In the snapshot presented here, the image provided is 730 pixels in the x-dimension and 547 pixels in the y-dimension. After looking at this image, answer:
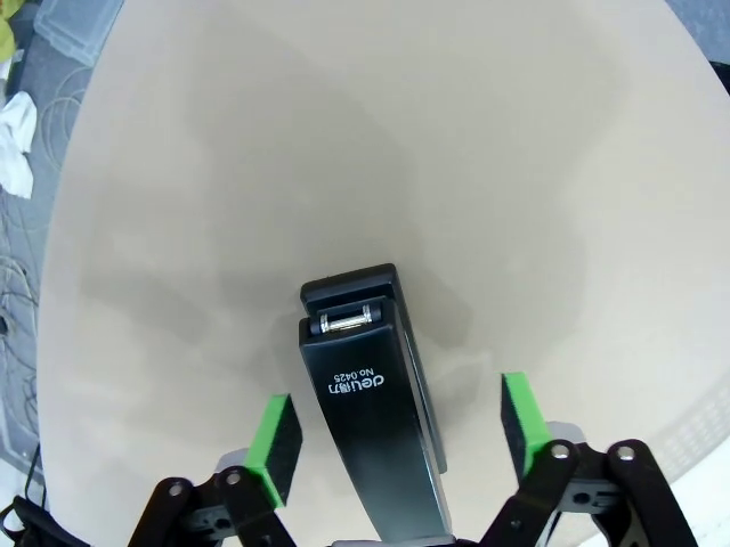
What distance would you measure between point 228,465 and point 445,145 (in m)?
0.114

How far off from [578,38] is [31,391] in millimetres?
2327

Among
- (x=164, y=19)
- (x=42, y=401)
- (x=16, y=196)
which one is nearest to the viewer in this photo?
(x=164, y=19)

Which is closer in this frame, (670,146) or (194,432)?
(670,146)

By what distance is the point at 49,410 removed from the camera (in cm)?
18.6

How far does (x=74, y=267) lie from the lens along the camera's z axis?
5.36 inches

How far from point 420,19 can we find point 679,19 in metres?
0.091

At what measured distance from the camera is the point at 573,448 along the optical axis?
9.2 cm

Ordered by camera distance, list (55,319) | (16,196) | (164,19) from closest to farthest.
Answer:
(164,19) → (55,319) → (16,196)

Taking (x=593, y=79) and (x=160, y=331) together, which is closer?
(x=593, y=79)

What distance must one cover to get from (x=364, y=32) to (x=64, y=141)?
1.293 meters

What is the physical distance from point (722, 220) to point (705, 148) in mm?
36

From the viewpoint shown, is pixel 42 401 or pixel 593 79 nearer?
pixel 593 79

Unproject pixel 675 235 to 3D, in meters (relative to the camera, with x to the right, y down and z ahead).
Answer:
(0.120, -0.018, 0.130)

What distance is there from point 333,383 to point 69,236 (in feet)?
0.377

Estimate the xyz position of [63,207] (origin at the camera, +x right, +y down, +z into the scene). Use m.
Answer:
(-0.112, -0.027, 0.123)

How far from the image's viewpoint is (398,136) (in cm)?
11.5

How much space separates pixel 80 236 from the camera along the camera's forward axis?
13.0cm

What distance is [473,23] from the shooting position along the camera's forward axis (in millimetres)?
97

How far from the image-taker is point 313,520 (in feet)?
0.759

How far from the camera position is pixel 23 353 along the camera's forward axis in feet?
4.558

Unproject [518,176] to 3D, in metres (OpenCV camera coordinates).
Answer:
(0.047, -0.032, 0.120)

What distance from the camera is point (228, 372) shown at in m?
0.162
